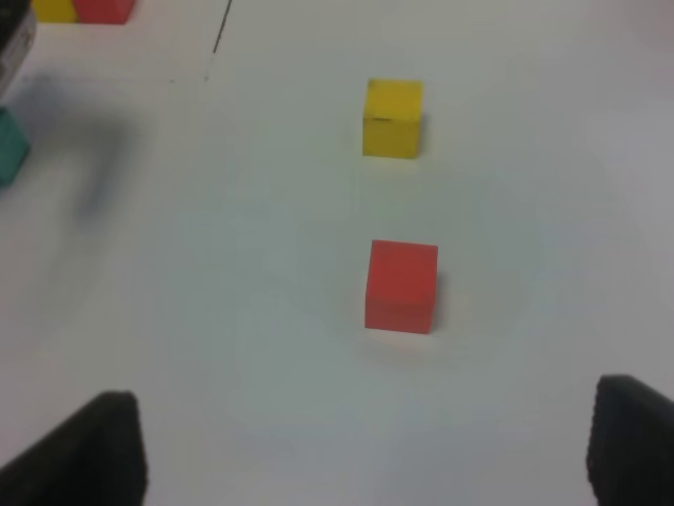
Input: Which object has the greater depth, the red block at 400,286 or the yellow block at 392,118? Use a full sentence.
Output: Comparing the red block at 400,286 with the yellow block at 392,118, the object at greater depth is the yellow block.
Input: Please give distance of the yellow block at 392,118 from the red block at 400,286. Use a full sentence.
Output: The direct distance between the yellow block at 392,118 and the red block at 400,286 works out to 5.5 in.
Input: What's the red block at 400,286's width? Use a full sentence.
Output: To grasp the red block at 400,286, the gripper must open about 1.6 in.
